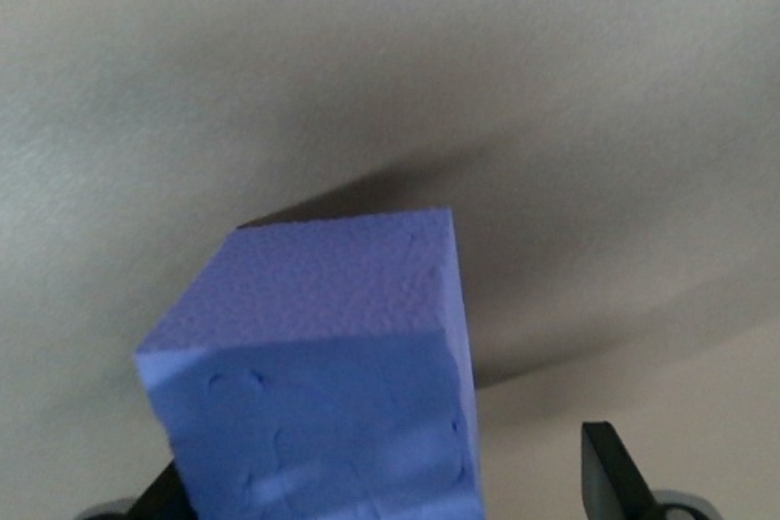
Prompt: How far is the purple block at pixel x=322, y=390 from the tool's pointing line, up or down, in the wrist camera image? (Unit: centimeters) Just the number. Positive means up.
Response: +3.6

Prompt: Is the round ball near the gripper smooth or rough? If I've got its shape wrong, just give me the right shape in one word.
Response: Cube

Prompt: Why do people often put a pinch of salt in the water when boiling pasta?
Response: It seasons the pasta as it cooks, giving it more flavour.

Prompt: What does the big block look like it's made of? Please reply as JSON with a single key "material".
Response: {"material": "foam"}

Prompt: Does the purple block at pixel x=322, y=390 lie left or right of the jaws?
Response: left

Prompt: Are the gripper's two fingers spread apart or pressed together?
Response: Spread apart

